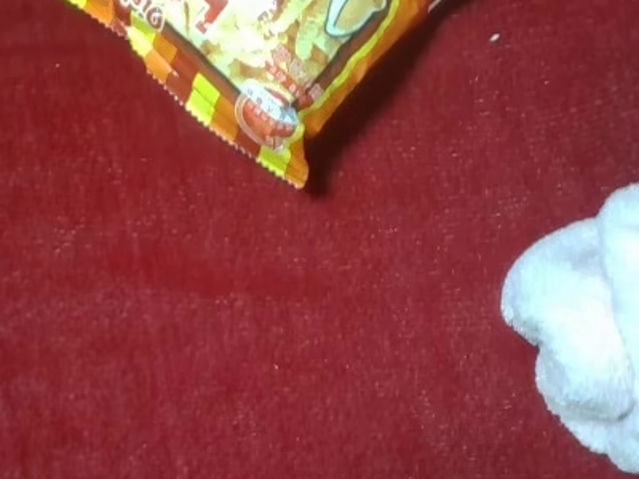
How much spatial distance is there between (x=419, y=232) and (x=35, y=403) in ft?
0.531

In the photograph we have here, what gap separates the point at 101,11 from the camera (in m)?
0.366

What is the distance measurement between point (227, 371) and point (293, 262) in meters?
0.049

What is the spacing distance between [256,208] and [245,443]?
0.298ft

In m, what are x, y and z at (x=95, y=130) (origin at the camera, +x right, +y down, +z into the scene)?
(-0.089, -0.043, 0.380)

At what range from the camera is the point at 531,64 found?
39.1 centimetres

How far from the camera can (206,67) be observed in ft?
1.129

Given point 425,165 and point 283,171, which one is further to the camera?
point 425,165

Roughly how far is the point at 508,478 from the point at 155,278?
0.506 ft

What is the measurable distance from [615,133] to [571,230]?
59 millimetres

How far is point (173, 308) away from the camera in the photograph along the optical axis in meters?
0.372

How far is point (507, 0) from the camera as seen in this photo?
394 mm

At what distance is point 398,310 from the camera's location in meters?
0.377

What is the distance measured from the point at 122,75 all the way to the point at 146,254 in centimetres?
7.3

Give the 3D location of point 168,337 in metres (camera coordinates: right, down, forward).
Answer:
(-0.058, 0.038, 0.371)

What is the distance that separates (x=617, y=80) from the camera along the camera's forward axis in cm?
39.2

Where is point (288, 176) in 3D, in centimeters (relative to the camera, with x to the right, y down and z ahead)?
(-1.2, -2.4, 36.1)

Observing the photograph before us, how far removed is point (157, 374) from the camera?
0.369m

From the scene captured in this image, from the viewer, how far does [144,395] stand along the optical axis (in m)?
0.368
